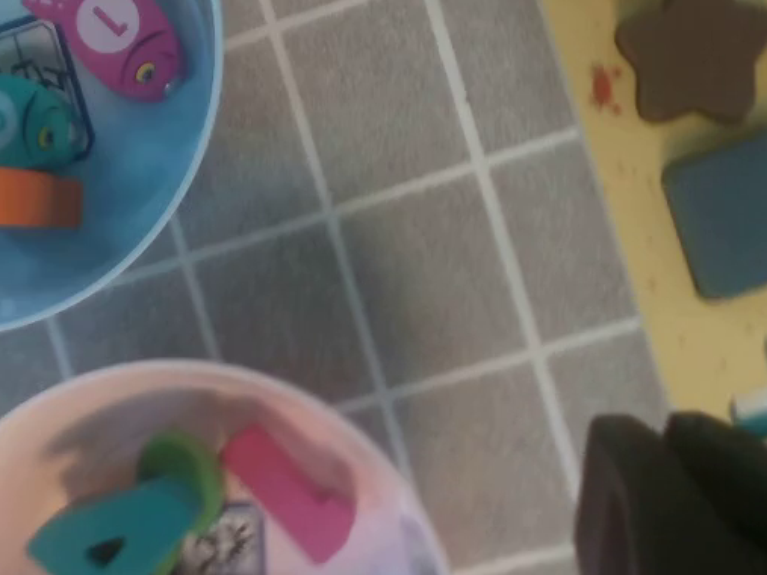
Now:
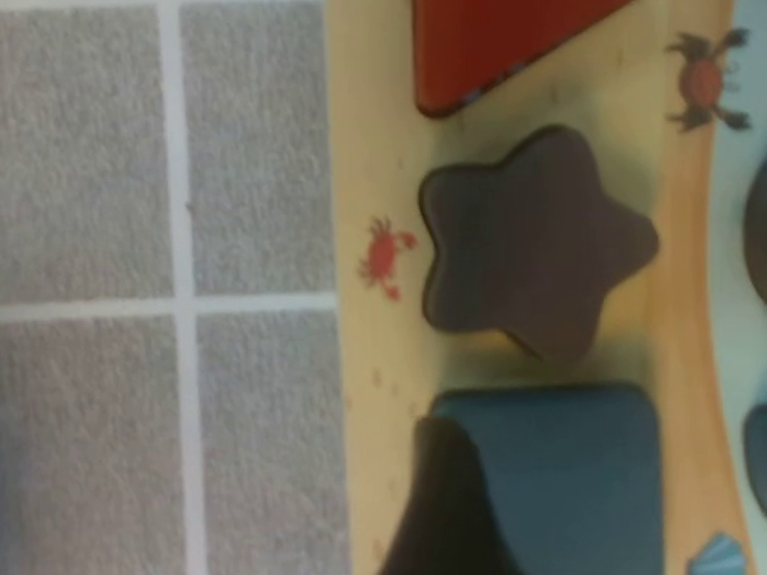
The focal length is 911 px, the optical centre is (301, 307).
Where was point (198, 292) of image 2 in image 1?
[486, 152]
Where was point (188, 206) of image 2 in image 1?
[466, 99]
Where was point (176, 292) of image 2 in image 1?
[472, 157]
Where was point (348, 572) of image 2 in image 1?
[634, 313]
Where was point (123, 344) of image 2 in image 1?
[447, 199]
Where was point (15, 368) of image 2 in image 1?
[384, 232]
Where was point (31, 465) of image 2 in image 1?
[408, 292]
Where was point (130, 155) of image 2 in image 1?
[423, 79]
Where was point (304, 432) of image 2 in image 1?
[580, 225]
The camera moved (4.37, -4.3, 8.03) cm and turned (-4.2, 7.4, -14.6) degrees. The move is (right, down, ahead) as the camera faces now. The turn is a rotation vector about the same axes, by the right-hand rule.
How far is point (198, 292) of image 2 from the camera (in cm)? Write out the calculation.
Match in image 1: (486, 152)
Lens distortion: small
Without the rotation = (486, 152) rotated by (4.2, -7.4, 14.6) degrees = (410, 124)
Parallax in x = 410 - 198 = 212 px
Pixels from centre = 410 - 301 = 109 px
Depth = (focal length * move right - pixels from centre * move ahead) / parallax = (911 * 4.37 - 109 * 8.03) / 212 = (3981.07 - 875.27) / 212 = 3105.8 / 212 = 14.7 cm
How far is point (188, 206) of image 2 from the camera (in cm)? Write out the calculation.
Match in image 1: (466, 99)
Lens distortion: small
Without the rotation = (466, 99) rotated by (4.2, -7.4, 14.6) degrees = (405, 66)
Parallax in x = 405 - 188 = 217 px
Pixels from centre = 405 - 301 = 104 px
Depth = (focal length * move right - pixels from centre * move ahead) / parallax = (911 * 4.37 - 104 * 8.03) / 217 = (3981.07 - 835.12) / 217 = 3145.95 / 217 = 14.5 cm
